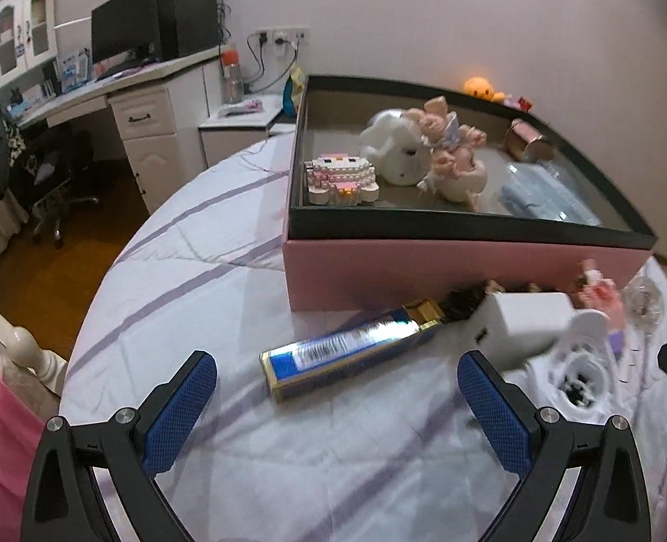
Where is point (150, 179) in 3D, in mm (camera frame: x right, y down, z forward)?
(-771, -381, 1009)

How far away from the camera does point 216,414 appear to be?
101 mm

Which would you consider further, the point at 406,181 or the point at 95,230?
the point at 95,230

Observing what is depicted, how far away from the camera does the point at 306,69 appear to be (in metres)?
1.09

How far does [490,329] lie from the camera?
0.11m

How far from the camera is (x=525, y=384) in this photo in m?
0.10

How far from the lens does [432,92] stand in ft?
0.85

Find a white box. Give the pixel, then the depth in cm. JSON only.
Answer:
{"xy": [522, 327], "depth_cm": 9.8}

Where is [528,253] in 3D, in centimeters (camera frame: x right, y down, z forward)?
(9.2, -0.8, 11.6)

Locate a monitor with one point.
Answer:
[123,38]

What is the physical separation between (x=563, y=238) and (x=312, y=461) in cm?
15.1

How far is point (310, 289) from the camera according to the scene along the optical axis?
126 mm

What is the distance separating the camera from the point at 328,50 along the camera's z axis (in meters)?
1.01

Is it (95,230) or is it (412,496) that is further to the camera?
(95,230)

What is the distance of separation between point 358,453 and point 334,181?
14.2 cm

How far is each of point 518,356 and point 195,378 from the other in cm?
12.9

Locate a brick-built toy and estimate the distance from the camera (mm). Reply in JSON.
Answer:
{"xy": [342, 180], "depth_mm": 167}

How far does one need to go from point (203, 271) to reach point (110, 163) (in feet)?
7.22

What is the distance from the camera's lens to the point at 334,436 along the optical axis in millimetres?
100

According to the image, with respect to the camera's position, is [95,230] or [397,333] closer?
[397,333]
